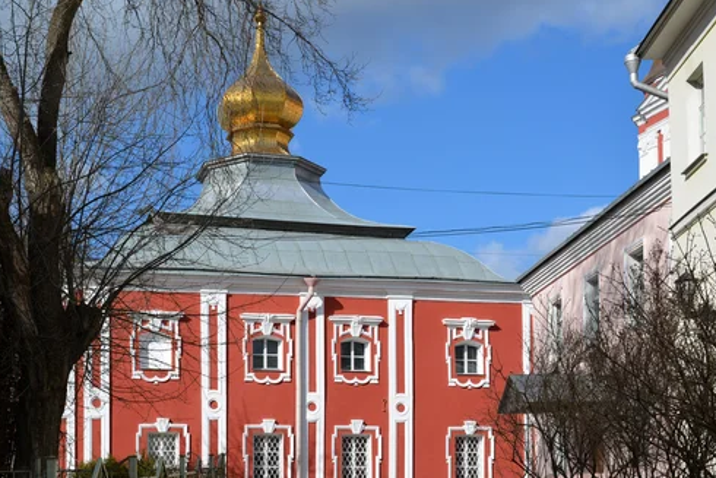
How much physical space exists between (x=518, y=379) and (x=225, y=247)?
976 centimetres

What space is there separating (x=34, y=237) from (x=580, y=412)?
26.3 ft

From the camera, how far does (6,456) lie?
32.6 feet

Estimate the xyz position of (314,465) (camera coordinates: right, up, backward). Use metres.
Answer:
(-0.98, -5.13, -32.18)

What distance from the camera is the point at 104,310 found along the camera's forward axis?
10.4 m

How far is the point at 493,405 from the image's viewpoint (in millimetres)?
32873

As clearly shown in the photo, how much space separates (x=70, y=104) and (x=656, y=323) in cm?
526

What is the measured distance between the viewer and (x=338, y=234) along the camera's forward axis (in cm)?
3715

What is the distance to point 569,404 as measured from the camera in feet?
54.7

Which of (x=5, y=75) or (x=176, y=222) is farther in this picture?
(x=176, y=222)

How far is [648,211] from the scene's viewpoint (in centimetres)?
2327

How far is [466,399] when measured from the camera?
33337 mm

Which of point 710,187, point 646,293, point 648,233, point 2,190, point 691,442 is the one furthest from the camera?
point 648,233

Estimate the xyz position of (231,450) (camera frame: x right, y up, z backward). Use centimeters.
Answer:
(-284, -475, -3186)

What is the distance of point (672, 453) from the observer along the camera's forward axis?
36.7ft

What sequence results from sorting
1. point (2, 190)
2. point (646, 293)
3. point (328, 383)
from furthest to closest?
1. point (328, 383)
2. point (646, 293)
3. point (2, 190)

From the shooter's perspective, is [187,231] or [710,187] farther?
[710,187]

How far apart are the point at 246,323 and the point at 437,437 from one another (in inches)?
203

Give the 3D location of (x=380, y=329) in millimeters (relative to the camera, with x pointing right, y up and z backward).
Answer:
(531, -2124, -33319)

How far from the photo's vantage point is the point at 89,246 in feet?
37.7

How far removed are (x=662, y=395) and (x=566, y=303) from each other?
19501 millimetres

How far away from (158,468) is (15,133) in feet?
12.7

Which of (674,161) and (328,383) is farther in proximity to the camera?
(328,383)
